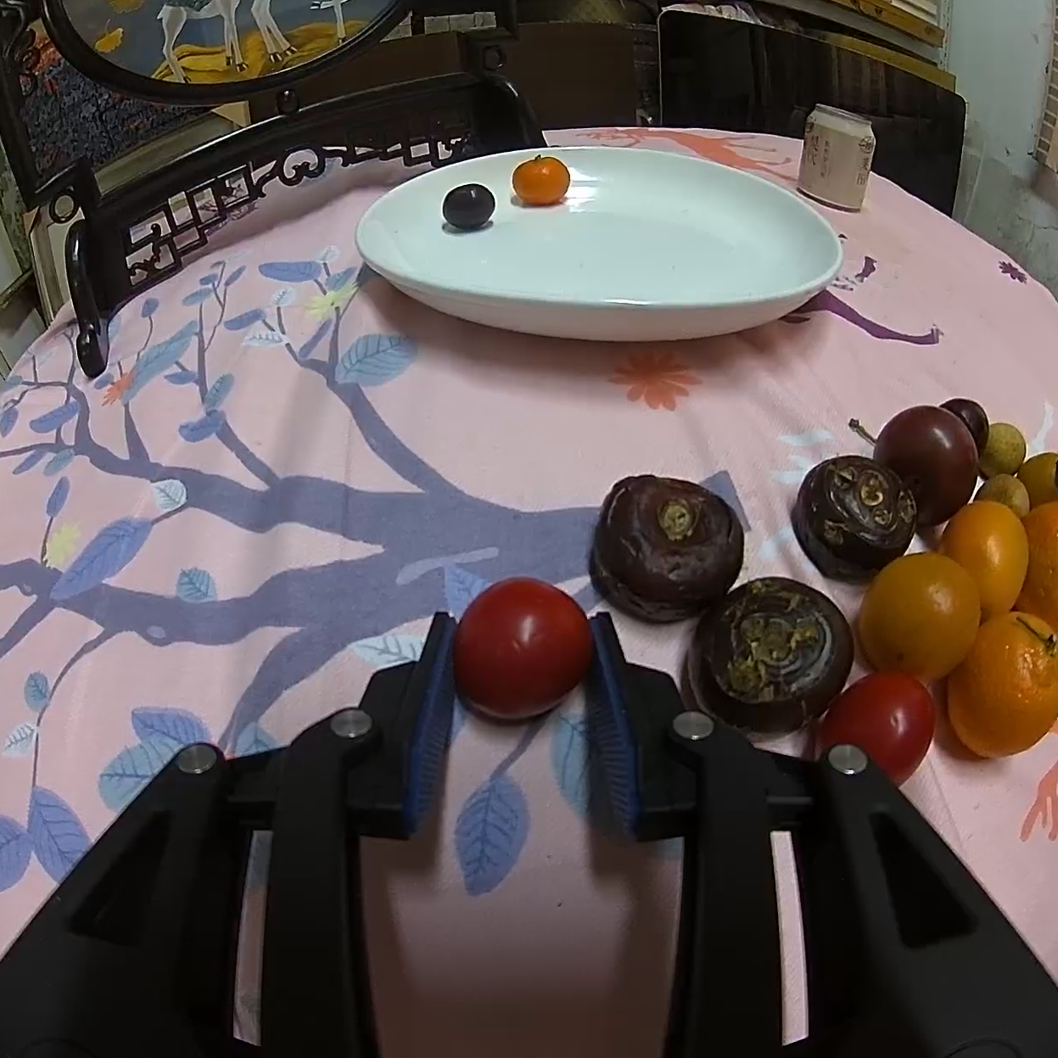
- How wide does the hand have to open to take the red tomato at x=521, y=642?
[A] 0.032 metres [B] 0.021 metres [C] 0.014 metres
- A
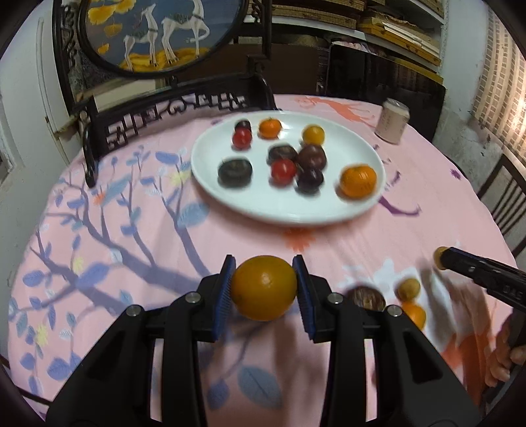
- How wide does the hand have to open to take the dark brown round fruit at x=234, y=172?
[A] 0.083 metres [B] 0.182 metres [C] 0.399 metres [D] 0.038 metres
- D
